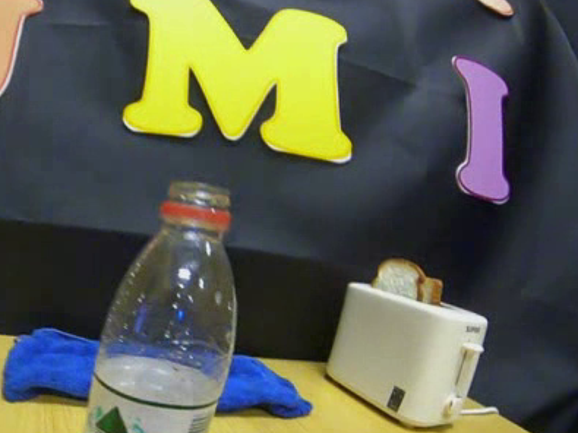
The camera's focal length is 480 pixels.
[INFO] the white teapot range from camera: Not in the image
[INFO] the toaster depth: 51.5cm
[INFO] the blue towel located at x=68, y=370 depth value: 40.6cm
